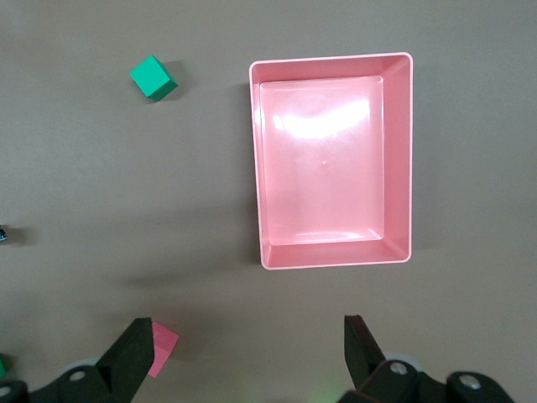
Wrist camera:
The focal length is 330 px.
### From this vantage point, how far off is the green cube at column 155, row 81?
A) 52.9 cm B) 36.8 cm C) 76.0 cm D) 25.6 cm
A

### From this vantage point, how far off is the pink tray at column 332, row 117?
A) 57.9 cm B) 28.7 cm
A

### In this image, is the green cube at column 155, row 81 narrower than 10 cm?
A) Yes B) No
A

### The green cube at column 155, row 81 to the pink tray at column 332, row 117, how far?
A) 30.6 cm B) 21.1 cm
A

